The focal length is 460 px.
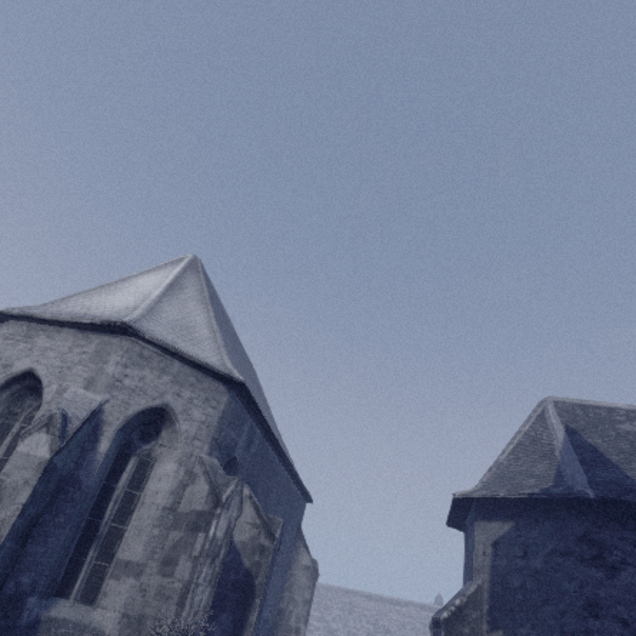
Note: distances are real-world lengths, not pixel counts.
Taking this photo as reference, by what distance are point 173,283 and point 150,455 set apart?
4.87 m

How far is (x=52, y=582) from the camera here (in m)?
7.96

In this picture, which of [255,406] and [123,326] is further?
[255,406]

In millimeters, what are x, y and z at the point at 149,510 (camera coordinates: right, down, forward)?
(-3216, 3785, 9066)

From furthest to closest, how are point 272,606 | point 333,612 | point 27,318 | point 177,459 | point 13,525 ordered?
point 333,612 → point 272,606 → point 27,318 → point 177,459 → point 13,525

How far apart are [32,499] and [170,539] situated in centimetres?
269

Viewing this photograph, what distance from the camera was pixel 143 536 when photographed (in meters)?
8.77

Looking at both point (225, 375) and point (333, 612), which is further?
point (333, 612)

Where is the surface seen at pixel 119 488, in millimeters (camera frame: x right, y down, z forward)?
(-3823, 3371, 9211)

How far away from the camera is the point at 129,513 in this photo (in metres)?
9.16

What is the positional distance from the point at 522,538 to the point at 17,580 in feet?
36.4

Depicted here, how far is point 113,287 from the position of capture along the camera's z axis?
12.2m

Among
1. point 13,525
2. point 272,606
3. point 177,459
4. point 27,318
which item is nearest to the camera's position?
point 13,525

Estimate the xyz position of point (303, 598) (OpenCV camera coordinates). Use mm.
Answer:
(-476, 10604, 16905)

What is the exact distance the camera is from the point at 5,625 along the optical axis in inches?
284

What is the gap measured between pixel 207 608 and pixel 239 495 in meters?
1.94

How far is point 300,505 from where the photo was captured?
1792cm

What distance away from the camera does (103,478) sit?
8.98 metres

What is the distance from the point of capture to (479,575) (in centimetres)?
1198

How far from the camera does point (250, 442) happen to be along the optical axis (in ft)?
40.6

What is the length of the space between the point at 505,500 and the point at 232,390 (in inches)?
328

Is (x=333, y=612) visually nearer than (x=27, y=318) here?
No

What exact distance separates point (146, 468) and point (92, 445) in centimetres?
133
